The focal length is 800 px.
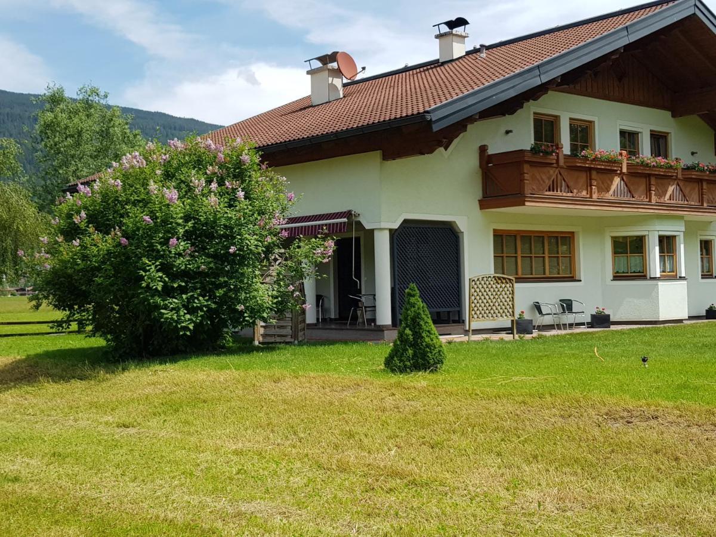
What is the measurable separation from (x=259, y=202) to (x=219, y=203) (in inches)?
32.7

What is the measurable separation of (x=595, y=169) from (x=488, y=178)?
98.5 inches

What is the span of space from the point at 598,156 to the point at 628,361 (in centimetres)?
764

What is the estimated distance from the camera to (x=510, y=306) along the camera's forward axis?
16109 millimetres

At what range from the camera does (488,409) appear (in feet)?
25.7

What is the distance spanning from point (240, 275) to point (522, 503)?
307 inches

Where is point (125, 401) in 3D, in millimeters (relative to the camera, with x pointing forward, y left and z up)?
(9328, 2724, -1559)

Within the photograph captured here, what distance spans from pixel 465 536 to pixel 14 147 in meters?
29.5

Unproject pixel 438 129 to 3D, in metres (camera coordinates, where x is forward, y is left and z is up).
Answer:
(14.12, -1.42, 2.47)

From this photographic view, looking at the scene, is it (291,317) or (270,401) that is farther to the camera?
(291,317)

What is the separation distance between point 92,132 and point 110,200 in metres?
42.7

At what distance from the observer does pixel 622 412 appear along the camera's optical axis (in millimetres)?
7391

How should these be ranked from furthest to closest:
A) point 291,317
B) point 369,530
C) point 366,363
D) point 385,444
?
point 291,317, point 366,363, point 385,444, point 369,530

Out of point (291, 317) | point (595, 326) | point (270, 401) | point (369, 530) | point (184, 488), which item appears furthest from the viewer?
point (595, 326)

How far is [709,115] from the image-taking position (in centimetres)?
2134

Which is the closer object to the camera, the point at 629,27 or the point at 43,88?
the point at 629,27

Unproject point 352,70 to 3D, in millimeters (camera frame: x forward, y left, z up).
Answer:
(21578, 137, 5349)

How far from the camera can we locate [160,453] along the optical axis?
680 centimetres

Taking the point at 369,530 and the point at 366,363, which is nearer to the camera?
the point at 369,530

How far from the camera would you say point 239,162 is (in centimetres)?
1334

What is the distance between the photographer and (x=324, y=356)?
1269cm

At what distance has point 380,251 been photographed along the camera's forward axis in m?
15.5

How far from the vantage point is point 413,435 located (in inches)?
280
